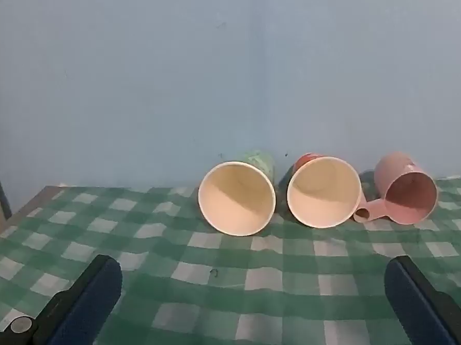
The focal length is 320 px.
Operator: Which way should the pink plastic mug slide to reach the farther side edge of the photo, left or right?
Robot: left
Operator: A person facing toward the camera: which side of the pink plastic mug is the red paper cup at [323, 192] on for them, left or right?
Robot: right
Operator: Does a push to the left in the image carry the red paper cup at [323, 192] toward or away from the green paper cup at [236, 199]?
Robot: toward
